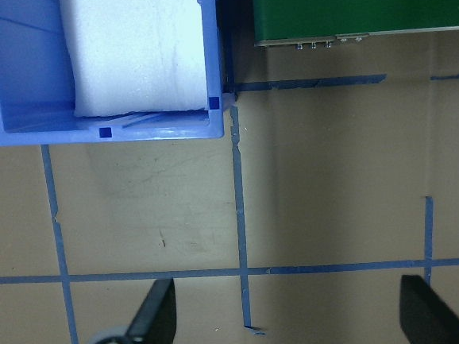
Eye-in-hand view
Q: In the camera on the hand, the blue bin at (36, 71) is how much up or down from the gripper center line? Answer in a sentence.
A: The blue bin is 116 mm up.
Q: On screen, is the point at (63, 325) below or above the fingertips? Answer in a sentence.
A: The point at (63, 325) appears below the fingertips in the picture.
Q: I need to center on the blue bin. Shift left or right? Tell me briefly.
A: Left, as far as I can tell.
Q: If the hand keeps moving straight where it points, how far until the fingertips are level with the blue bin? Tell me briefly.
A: 215 mm more.
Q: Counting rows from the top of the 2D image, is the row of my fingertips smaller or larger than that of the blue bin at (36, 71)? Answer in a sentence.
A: The row number is larger for the fingertips.
